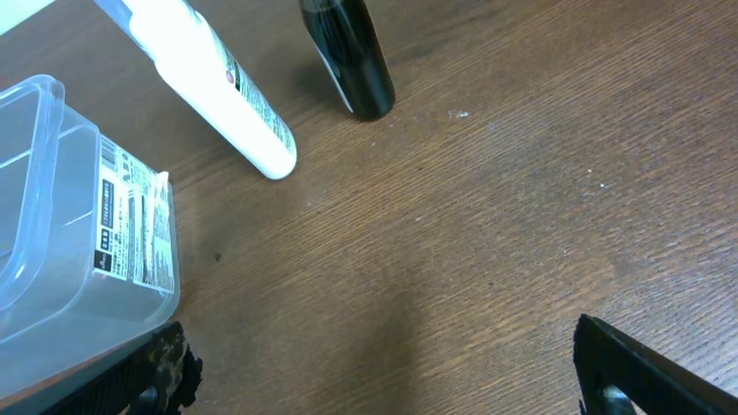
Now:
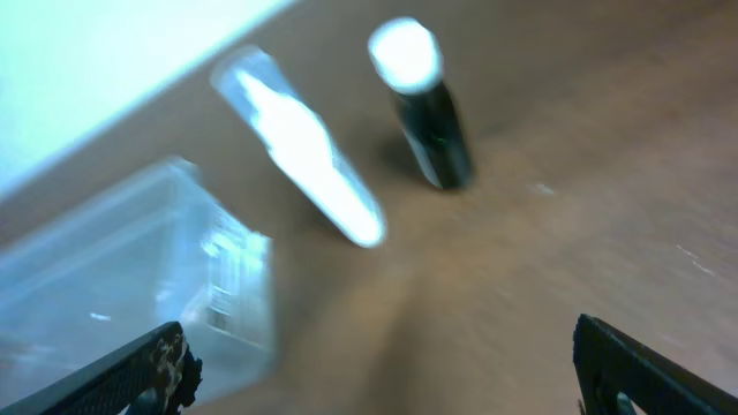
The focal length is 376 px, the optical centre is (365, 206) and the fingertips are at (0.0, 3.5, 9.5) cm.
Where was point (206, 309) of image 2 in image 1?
[93, 251]
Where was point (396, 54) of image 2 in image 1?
out of view
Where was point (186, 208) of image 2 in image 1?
[56, 133]
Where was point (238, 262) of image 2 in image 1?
[126, 197]
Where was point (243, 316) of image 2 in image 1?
[140, 258]
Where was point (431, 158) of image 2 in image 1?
[343, 78]
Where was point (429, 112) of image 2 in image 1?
[336, 14]
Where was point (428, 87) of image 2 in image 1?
out of view
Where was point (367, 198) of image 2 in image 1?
[276, 123]
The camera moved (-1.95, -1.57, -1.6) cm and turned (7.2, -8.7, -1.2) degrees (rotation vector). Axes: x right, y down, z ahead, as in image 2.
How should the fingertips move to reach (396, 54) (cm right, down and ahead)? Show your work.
Match in image 1: out of view, so can't triangulate
Estimated depth ~ 18.8 cm
Right of the camera = (x - centre x) * depth / focal length = (396 - 365) * 18.8 / 376 = 1.6 cm
Down from the camera = (y - centre y) * depth / focal length = (54 - 206) * 18.8 / 376 = -7.6 cm
From the fingertips = (right, down, depth) - fingertips = (1.6, -7.6, 18.8) - (0.0, 3.5, 9.5) = (1.6, -11.1, 9.3) cm
Is that point where the fingertips would close? no
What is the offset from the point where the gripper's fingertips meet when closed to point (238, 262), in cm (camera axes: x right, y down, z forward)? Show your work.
Match in image 1: (126, 197)
Lens distortion: small
Without the rotation = (126, 197) rotated by (-7.2, 8.7, 1.2) degrees = (199, 239)
Shift in x = 199 - 238 = -39 px
Pixels from centre = 199 - 365 = -166 px
Depth = (focal length * move right - pixels from centre * move ahead) / shift = (376 * (-1.95) - (-166) * (-1.6)) / (-39) = (-733.2 - 265.6) / (-39) = -998.8 / (-39) = 25.6 cm
Right of the camera = (x - centre x) * depth / focal length = (238 - 365) * 25.6 / 376 = -8.6 cm
Down from the camera = (y - centre y) * depth / focal length = (262 - 206) * 25.6 / 376 = 3.8 cm
From the fingertips = (right, down, depth) - fingertips = (-8.6, 3.8, 25.6) - (0.0, 3.5, 9.5) = (-8.6, 0.3, 16.1) cm
Is that point where the fingertips would close? no
